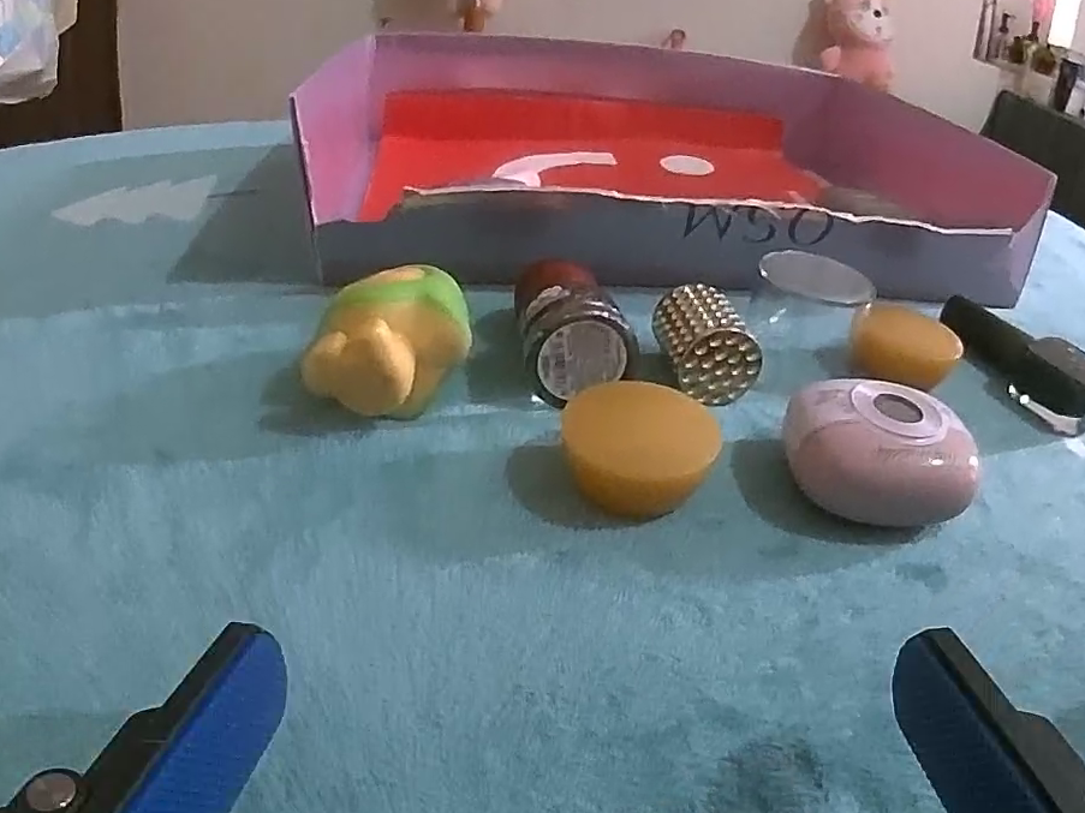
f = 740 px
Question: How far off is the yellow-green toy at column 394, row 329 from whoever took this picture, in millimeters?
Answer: Approx. 173 millimeters

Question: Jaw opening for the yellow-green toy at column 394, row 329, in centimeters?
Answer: Approx. 3.4 centimeters

